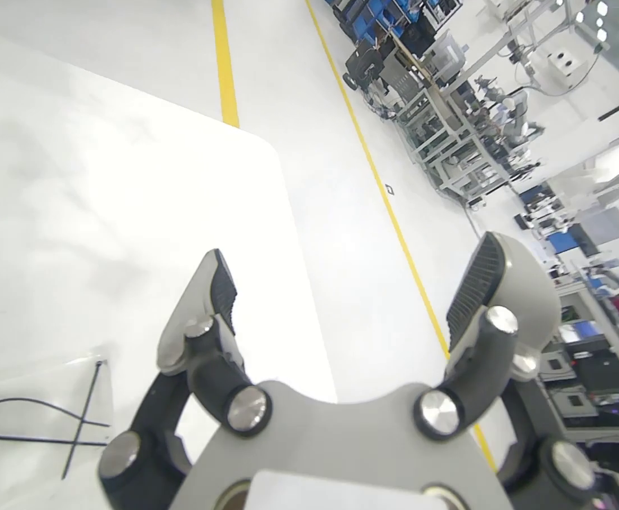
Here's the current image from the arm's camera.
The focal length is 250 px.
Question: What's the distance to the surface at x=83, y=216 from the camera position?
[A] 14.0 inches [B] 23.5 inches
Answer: [A]

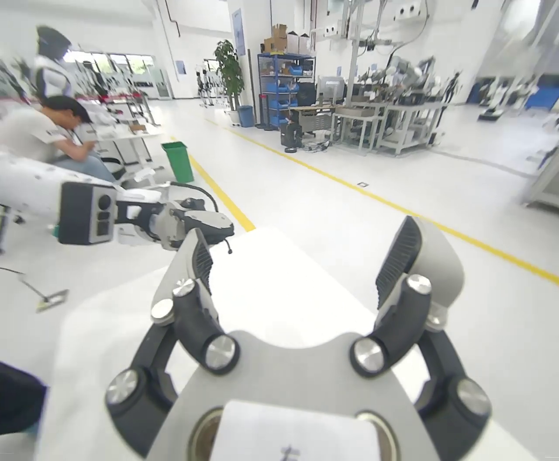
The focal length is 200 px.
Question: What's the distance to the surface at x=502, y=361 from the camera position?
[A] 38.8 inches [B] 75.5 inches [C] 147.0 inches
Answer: [A]

